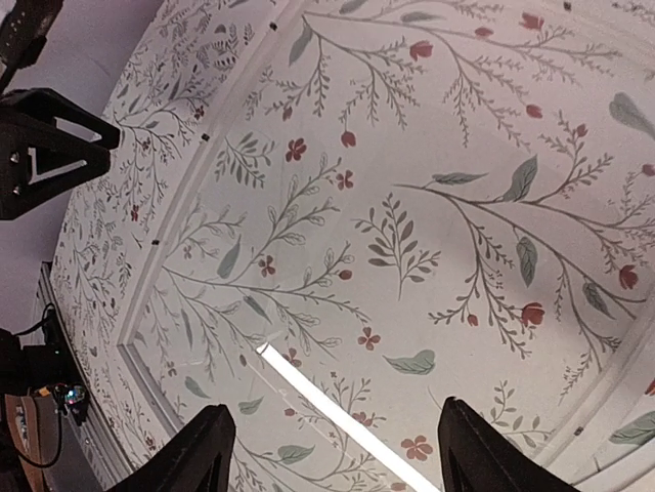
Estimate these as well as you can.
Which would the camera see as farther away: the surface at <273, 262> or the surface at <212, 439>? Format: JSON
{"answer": "surface at <273, 262>"}
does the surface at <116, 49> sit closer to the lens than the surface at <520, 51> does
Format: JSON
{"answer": false}
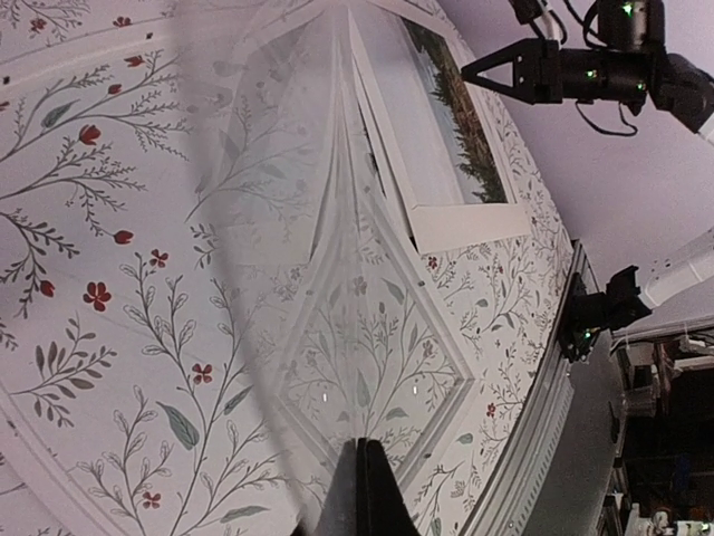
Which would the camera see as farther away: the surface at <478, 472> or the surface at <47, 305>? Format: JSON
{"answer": "surface at <478, 472>"}
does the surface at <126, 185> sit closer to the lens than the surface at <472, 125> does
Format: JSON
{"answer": true}
